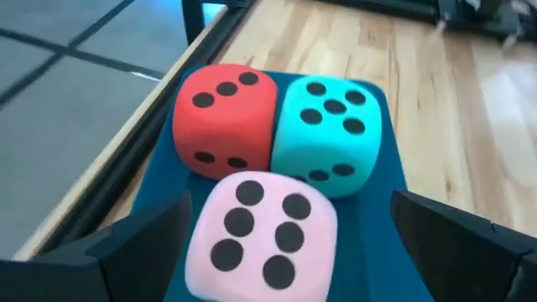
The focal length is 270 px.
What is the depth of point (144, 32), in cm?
184.5
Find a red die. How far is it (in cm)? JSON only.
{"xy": [224, 109], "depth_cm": 20.4}
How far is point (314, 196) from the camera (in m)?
0.167
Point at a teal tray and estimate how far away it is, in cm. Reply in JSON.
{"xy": [375, 277], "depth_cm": 21.5}
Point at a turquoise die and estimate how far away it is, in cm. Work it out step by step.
Location: (329, 132)
Edge pixels: (278, 124), (379, 149)
Apparent span = √((379 - 278)² + (149 - 124)²) = 104 px
Physical span ≈ 7.7 cm
Distance from the camera = focal length · physical span / apparent span = 270 · 7.7 / 104 = 20.0 cm
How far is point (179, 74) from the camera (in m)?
0.330
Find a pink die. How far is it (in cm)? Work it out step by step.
Location: (262, 252)
Edge pixels: (192, 236), (336, 236)
Apparent span = 336 - 192 = 144 px
Physical span ≈ 8.1 cm
Distance from the camera = focal length · physical span / apparent span = 270 · 8.1 / 144 = 15.2 cm
